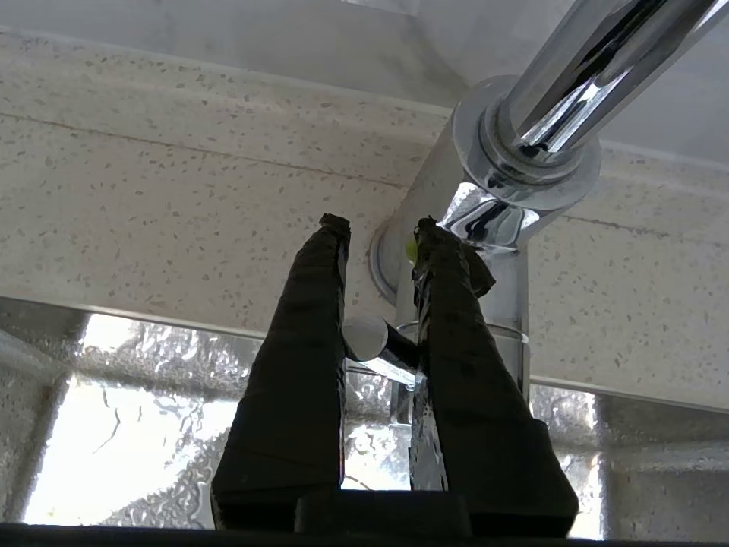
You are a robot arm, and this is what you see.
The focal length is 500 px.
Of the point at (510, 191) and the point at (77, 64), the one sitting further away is the point at (77, 64).
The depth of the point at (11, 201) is 0.213m.
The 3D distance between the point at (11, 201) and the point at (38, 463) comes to 0.236m.
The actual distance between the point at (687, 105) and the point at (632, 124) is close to 0.020m.
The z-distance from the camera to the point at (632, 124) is 0.217m.
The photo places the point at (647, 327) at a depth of 0.250m.
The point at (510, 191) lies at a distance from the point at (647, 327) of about 0.152m.
